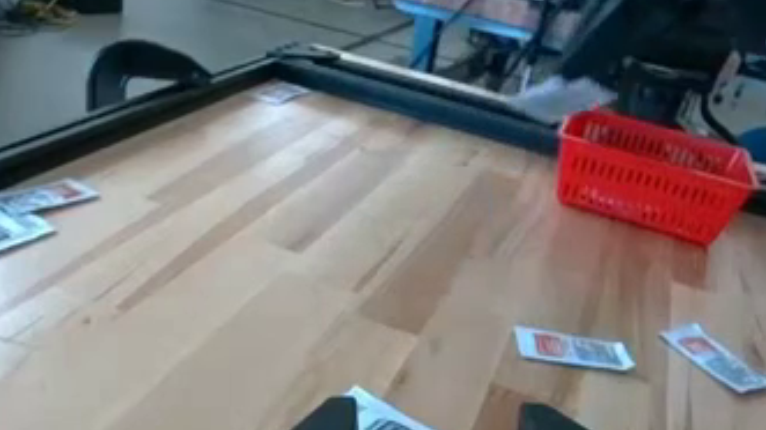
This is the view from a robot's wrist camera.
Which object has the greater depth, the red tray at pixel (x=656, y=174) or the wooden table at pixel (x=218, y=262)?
The red tray.

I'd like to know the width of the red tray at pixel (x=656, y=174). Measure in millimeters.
That'd be about 146 millimeters.

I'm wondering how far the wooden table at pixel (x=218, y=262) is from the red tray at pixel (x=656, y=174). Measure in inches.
13.8 inches or so.

